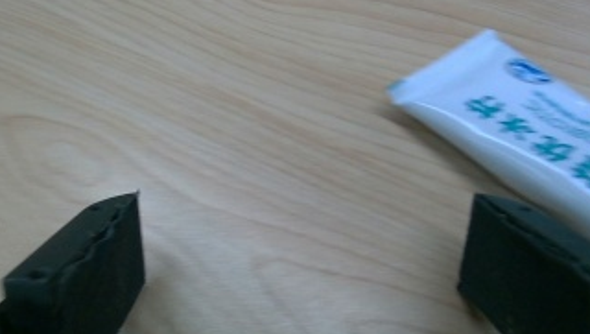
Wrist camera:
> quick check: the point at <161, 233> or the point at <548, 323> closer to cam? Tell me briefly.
Looks like the point at <548, 323>.
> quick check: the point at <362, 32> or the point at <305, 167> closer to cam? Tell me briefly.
Looks like the point at <305, 167>.
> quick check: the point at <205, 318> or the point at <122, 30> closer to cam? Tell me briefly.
Looks like the point at <205, 318>.
